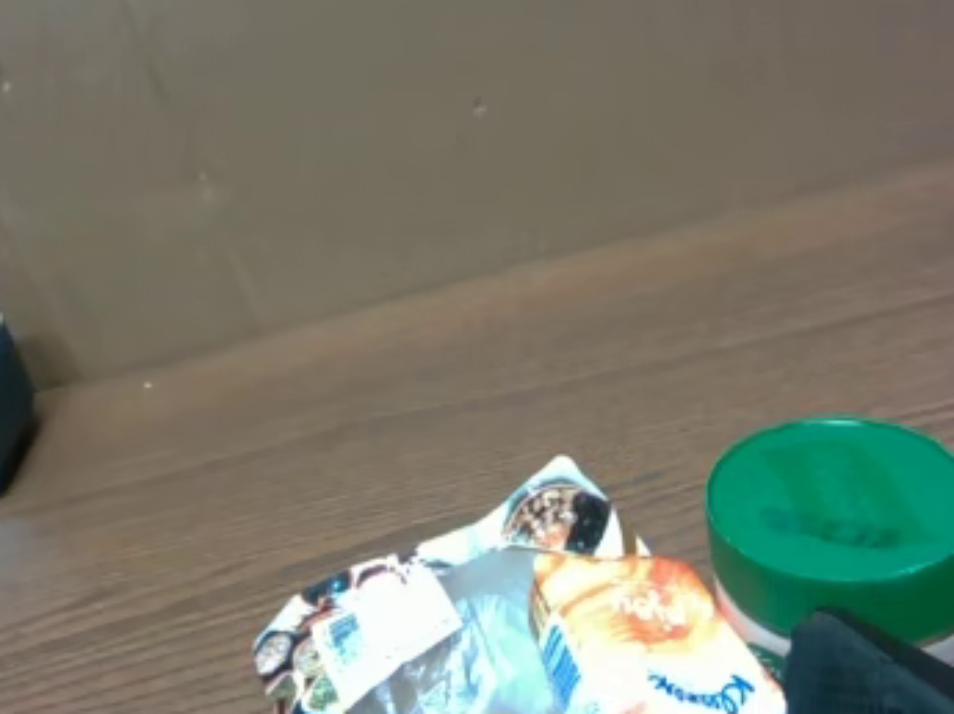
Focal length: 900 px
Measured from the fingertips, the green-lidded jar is 18 centimetres away.
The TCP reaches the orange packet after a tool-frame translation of 8 centimetres to the right, 11 centimetres down and 10 centimetres forward.
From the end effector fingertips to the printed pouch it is 23 centimetres.
